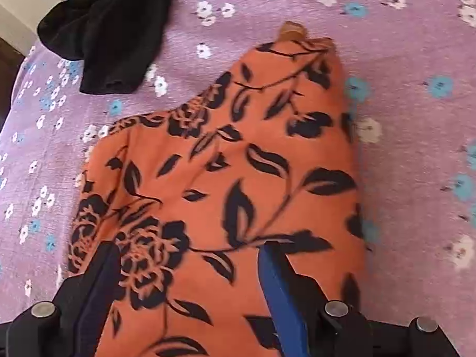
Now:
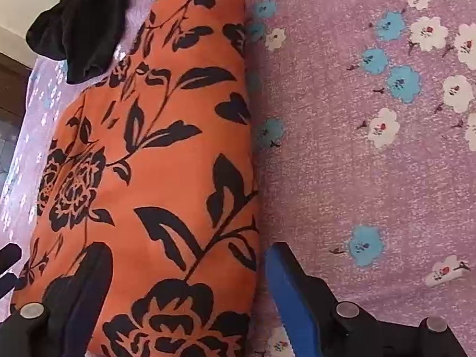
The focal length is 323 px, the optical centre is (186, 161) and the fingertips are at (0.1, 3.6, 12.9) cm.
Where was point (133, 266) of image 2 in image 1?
out of view
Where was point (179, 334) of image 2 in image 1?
out of view
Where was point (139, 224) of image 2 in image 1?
[251, 332]
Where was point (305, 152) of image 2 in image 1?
[398, 263]
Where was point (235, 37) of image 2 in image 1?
[348, 130]
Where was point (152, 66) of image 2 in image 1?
[250, 139]
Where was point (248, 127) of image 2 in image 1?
[364, 240]
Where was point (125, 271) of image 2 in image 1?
out of view
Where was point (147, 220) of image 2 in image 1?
[263, 330]
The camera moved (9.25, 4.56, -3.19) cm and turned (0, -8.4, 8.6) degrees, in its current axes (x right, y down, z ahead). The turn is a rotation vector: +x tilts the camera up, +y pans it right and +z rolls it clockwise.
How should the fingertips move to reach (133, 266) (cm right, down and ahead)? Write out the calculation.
Match in image 1: out of view, so can't triangulate
Depth: about 15.7 cm
Right of the camera: about -2.7 cm
Down from the camera: about 5.4 cm
Offset = (right, down, depth) - fingertips = (-2.7, 5.4, 15.7) - (0.1, 3.6, 12.9) = (-2.8, 1.8, 2.8) cm
Between the fingers? no
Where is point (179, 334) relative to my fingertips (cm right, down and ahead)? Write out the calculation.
Match in image 1: out of view, so can't triangulate
Depth: about 12.7 cm
Right of the camera: about -0.3 cm
Down from the camera: about 7.6 cm
Offset = (right, down, depth) - fingertips = (-0.3, 7.6, 12.7) - (0.1, 3.6, 12.9) = (-0.4, 4.0, -0.2) cm
Between the fingers? no
